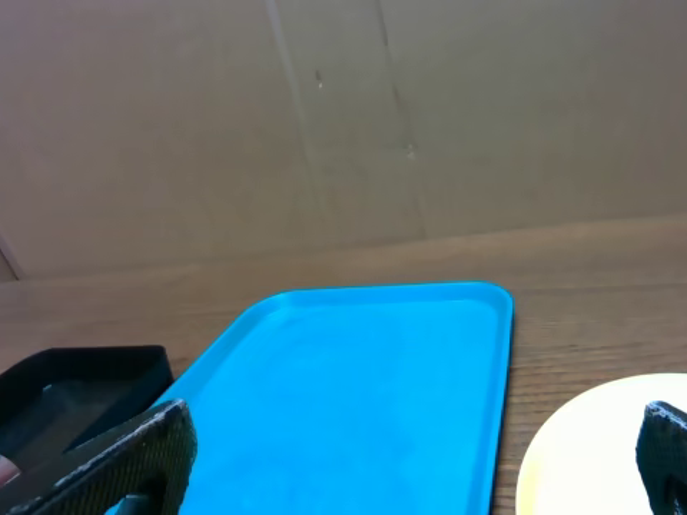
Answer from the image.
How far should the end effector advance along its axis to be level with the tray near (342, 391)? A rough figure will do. 23 cm from the fingertips.
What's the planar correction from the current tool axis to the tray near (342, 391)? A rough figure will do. Move 6 cm to the left and 19 cm down.
